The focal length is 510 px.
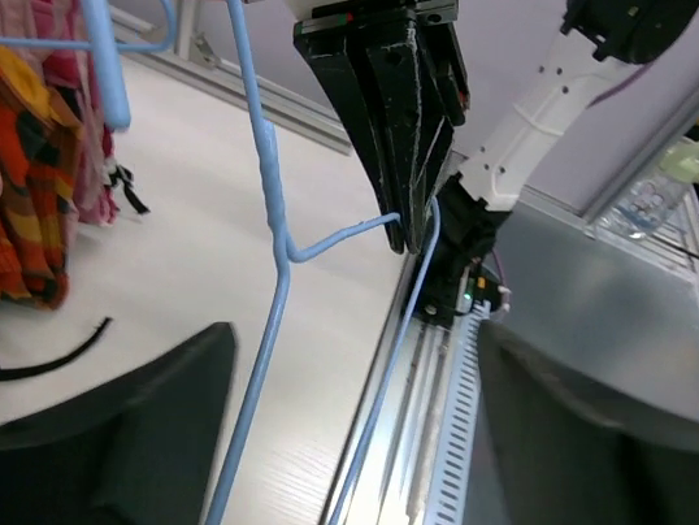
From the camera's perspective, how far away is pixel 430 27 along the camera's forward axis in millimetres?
251

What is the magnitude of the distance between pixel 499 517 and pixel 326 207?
439 millimetres

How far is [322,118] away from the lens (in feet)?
2.657

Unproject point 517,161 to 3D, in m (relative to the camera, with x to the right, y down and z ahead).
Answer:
(0.181, -0.108, 0.545)

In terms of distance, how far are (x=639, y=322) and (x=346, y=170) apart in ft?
1.685

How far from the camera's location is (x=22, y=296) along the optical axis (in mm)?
443

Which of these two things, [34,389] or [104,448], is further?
[34,389]

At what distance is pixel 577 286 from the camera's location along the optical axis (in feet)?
2.588

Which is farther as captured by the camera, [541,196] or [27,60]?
[541,196]

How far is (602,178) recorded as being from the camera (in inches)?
34.15

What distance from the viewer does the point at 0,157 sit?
313 mm

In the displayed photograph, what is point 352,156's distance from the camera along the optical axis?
2.693 ft

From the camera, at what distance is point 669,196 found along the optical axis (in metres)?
0.879

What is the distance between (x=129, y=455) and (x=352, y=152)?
2.537 feet

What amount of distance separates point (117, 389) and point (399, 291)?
57.6cm

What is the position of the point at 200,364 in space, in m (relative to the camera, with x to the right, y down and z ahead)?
(-0.035, 0.024, 0.118)

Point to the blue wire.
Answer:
(272, 216)

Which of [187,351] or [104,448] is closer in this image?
[104,448]
